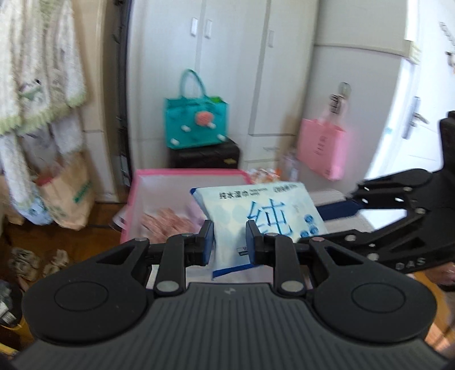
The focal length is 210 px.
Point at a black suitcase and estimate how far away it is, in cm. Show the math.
Location: (225, 154)
Opposite edges: (169, 153), (239, 153)
Size in pixels = 239 - 169 = 70 px
True size ≈ 35.0 cm
Depth = focal length * true size / size in pixels = 210 * 35.0 / 70 = 105.0 cm
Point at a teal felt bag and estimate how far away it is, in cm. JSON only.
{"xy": [184, 133], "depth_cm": 94.4}
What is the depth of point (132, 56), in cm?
82.2
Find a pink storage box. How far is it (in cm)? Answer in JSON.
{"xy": [158, 188], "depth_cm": 38.3}
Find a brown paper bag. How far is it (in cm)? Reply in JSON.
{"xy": [68, 195], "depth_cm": 82.6}
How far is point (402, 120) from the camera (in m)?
0.708
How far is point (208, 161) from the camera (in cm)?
101.4
